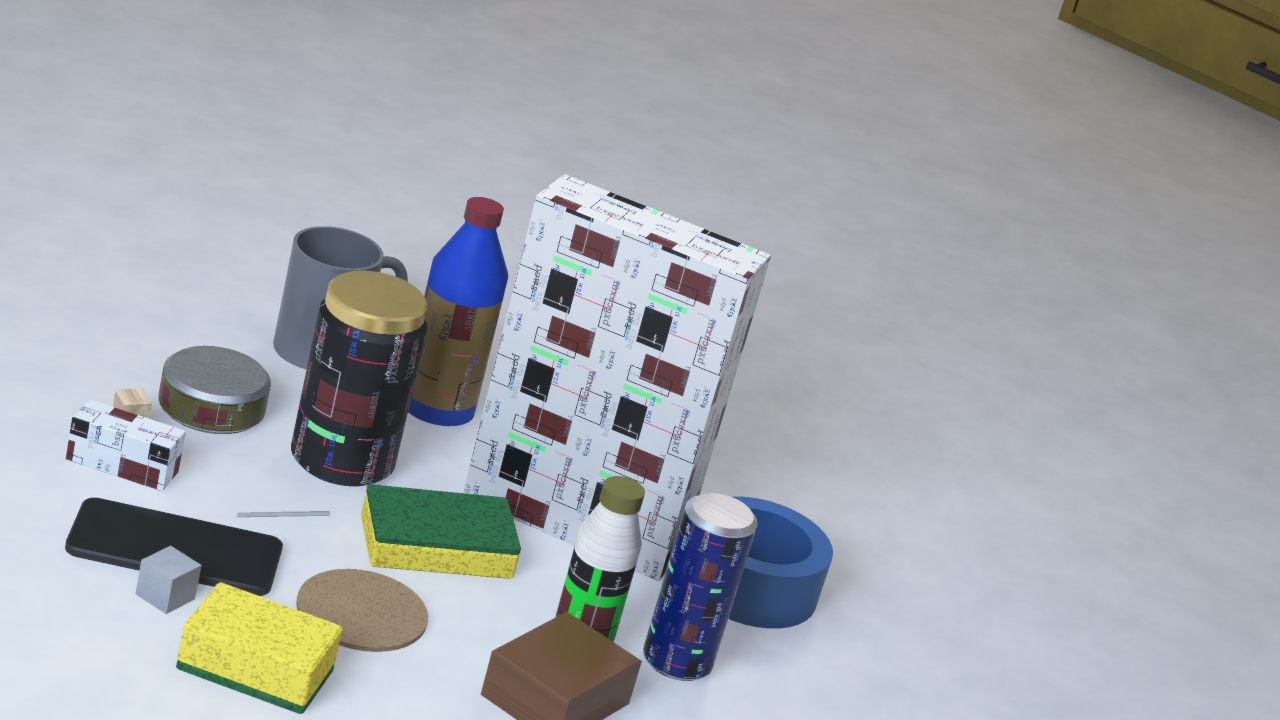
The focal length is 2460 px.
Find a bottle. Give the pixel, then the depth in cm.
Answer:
(605, 558), 173.1 cm

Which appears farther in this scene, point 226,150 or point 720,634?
point 226,150

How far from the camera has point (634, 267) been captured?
5.914 feet

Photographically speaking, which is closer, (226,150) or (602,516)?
(602,516)

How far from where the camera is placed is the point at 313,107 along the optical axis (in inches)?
99.12

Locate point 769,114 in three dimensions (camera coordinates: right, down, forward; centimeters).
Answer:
(14.8, -28.0, 281.0)

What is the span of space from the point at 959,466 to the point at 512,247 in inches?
18.95

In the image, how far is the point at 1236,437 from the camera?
7.764ft

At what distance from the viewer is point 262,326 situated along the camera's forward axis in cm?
209.4

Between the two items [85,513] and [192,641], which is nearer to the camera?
[192,641]

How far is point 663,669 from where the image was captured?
1780mm

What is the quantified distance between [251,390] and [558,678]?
399 millimetres

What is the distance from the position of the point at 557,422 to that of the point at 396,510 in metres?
0.140

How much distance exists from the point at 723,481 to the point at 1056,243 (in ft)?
2.528

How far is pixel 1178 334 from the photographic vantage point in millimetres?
2547

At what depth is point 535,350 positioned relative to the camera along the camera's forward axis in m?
1.859

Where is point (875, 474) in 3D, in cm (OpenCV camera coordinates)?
(20.4, 9.9, 212.8)

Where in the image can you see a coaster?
(365, 608)

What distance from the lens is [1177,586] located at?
2.085 metres
